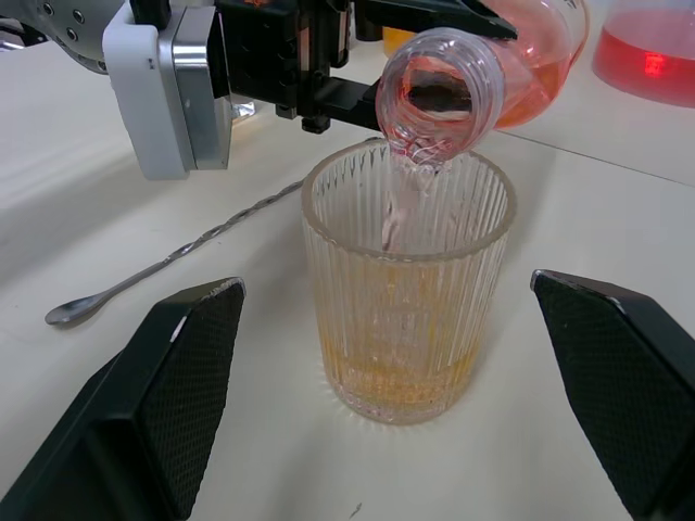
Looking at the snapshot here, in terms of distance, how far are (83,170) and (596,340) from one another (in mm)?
353

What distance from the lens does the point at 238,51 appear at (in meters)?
0.152

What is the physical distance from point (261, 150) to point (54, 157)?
0.165 metres

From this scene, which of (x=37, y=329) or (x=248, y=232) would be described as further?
(x=248, y=232)

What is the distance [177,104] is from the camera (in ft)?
0.381

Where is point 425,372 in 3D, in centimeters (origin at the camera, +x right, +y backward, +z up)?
(2.6, -14.4, -3.9)

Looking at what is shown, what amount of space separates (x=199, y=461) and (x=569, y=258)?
0.712 feet

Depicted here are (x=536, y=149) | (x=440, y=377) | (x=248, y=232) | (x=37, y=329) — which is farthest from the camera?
(x=536, y=149)

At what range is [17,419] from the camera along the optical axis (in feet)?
0.577

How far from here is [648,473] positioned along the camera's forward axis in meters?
0.066

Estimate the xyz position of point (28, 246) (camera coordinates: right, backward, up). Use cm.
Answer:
(-19.3, -25.7, 0.6)

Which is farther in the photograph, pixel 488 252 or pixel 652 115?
pixel 652 115

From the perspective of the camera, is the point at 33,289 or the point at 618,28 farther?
the point at 618,28

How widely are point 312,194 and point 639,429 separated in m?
0.101

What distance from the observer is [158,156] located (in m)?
0.123

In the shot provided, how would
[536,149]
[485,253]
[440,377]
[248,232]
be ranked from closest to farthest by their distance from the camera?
[485,253] → [440,377] → [248,232] → [536,149]

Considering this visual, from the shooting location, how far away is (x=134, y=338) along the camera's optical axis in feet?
0.217

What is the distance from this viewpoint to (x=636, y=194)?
0.886ft

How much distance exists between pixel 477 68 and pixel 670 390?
0.323 ft

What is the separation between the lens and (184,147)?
123mm

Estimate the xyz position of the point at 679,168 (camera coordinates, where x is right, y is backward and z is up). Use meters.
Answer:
(0.226, -0.289, 0.060)

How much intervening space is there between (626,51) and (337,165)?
362mm

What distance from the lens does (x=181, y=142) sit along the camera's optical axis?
0.122 m
